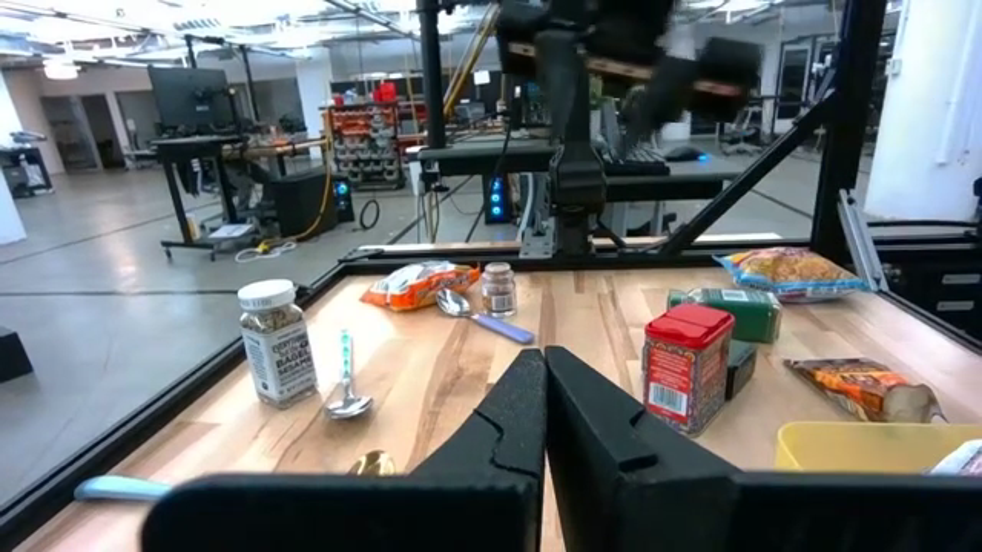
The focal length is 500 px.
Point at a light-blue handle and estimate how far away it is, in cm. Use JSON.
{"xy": [499, 327], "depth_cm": 56.6}
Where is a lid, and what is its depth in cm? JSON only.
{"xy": [267, 293], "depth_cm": 42.2}
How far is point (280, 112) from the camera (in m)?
5.038
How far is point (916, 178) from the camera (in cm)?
350.2
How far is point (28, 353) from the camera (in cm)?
259.4
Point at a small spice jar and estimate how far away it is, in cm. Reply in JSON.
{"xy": [273, 327], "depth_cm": 42.7}
